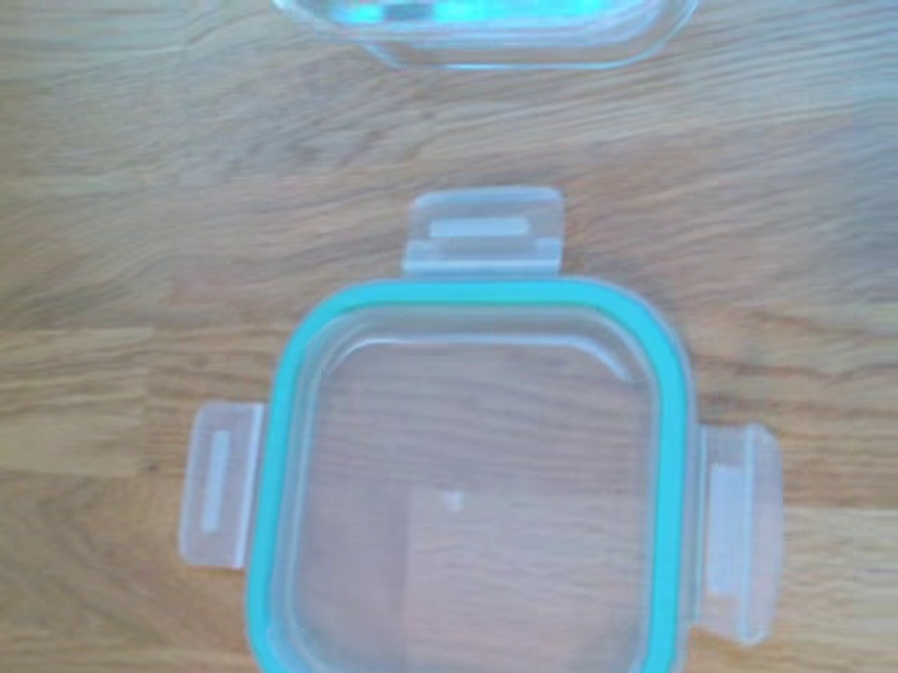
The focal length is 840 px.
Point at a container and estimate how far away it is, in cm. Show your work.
Position in the image: (487, 490)
Opposite edges: (194, 430), (765, 430)
Size in the image = 765 - 194 = 571 px
Actual size: about 17.4 cm
Distance = focal length * actual size / size in the image = 840 * 17.4 / 571 = 25.6 cm
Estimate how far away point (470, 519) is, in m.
0.239
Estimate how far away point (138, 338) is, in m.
0.294
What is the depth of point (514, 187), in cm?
25.5
